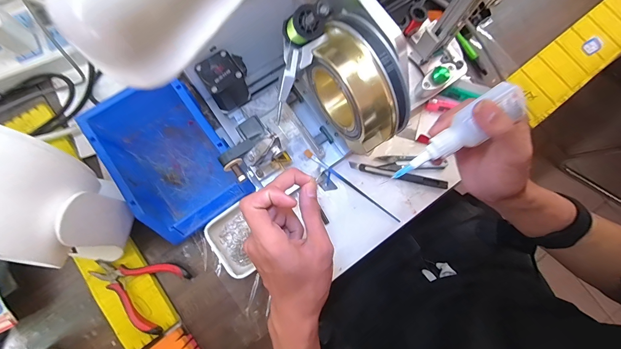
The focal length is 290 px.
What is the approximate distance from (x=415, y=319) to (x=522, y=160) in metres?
0.294

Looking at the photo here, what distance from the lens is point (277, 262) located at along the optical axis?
0.756 feet

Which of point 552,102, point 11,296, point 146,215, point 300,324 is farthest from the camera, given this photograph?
point 552,102

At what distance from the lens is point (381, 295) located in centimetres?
45.5

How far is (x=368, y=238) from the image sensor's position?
406 millimetres

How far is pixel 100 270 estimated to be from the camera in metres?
0.362

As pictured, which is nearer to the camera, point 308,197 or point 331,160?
point 308,197

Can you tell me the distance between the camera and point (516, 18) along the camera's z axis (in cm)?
48.2

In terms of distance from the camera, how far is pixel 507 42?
18.28 inches

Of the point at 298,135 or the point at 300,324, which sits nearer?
the point at 300,324

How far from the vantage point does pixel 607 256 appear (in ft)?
1.014

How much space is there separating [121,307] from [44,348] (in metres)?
0.117

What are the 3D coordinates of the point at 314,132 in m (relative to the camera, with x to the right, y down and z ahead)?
(0.006, -0.059, 0.411)

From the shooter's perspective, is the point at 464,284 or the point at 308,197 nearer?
the point at 308,197

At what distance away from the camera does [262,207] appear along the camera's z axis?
232 millimetres

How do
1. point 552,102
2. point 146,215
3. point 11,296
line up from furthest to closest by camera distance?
point 552,102, point 11,296, point 146,215

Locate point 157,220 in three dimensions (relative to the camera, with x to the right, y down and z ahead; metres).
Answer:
(-0.176, 0.052, 0.334)

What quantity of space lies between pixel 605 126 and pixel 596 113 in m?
0.079

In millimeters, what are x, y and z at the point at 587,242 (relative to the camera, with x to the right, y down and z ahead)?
(291, 71, 306)

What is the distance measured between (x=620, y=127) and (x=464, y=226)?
120.3cm

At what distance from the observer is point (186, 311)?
0.380 meters

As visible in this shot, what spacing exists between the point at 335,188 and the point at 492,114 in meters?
0.224

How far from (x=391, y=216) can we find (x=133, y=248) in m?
0.348
